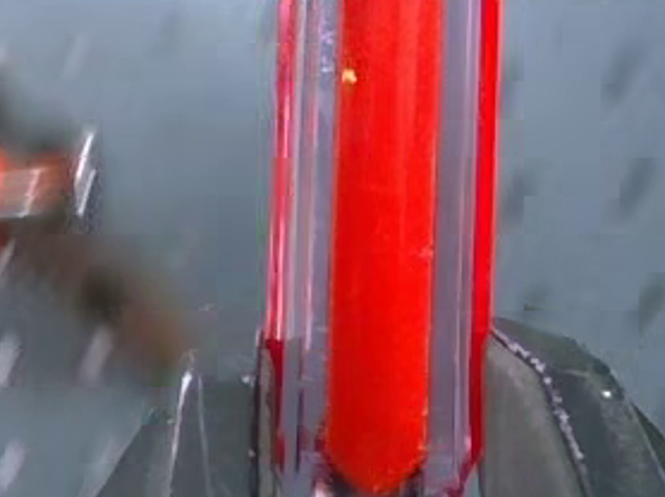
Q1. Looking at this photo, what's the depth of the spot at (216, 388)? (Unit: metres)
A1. Looks like 0.088 metres.

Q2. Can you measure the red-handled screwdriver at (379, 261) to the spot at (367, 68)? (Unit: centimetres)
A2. My estimate is 2.0 centimetres.

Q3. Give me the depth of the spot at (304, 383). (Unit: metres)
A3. 0.101 metres.

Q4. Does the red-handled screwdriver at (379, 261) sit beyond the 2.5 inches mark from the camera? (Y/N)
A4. Y

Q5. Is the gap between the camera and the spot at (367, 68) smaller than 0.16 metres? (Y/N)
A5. Y

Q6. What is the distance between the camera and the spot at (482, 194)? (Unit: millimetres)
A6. 103 millimetres or so.

